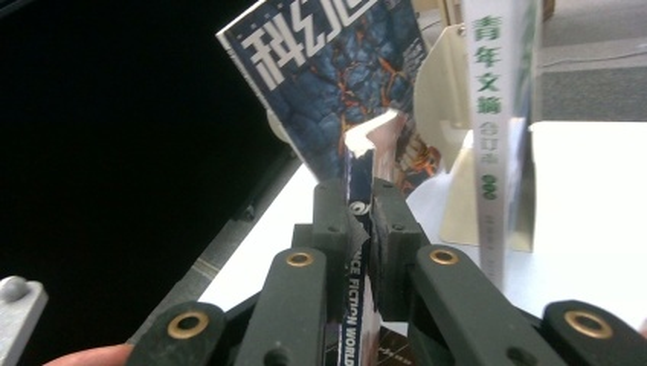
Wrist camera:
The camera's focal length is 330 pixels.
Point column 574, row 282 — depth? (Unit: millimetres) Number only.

265

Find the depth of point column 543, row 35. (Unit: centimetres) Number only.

156.6

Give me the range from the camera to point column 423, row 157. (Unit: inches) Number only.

15.5

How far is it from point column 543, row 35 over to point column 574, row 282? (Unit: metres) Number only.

1.739

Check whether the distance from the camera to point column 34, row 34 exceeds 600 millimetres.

Yes.

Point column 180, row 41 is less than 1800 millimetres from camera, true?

Yes.

